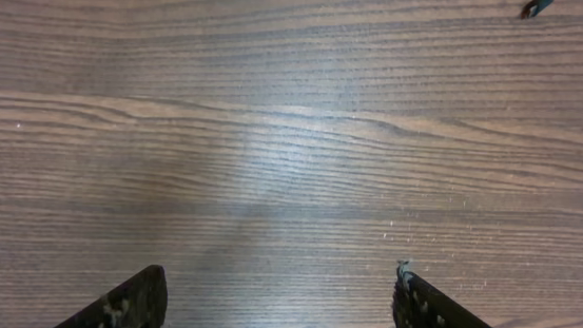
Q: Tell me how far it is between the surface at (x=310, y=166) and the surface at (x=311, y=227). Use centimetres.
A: It comes to 4.6 cm.
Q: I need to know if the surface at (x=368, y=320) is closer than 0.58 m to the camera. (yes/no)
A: yes
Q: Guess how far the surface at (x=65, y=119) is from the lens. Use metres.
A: 0.227 m from the camera.
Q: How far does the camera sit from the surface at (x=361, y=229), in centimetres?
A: The camera is 26.4 cm from the surface at (x=361, y=229).
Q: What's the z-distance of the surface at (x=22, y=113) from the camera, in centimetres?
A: Looks like 22.3 cm.
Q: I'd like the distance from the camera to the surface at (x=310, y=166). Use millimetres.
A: Approximately 256 mm.
